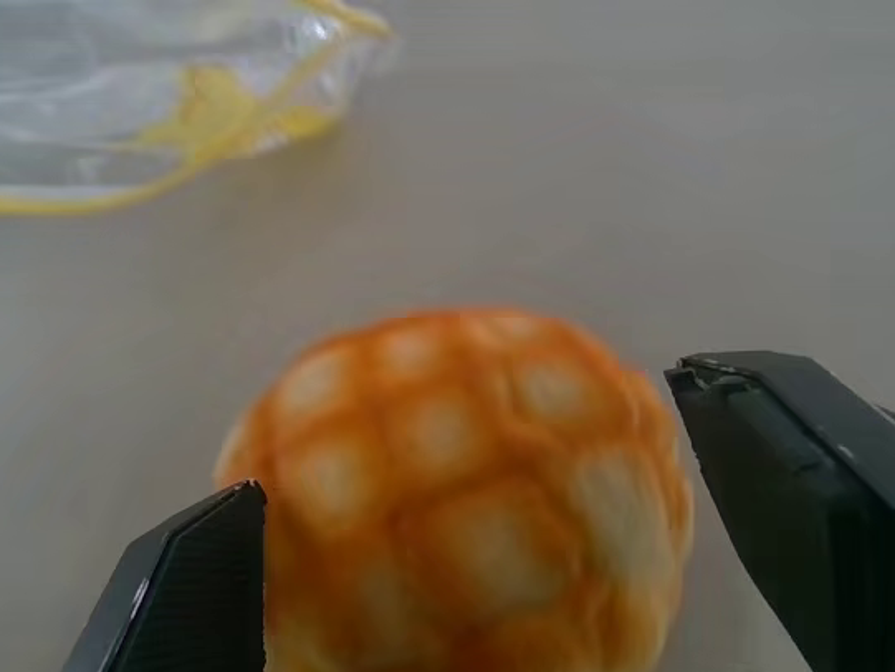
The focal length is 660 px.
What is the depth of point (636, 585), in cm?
9.4
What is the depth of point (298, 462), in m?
0.101
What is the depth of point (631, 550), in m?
0.094
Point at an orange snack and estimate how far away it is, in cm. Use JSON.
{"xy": [467, 470], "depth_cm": 9.2}
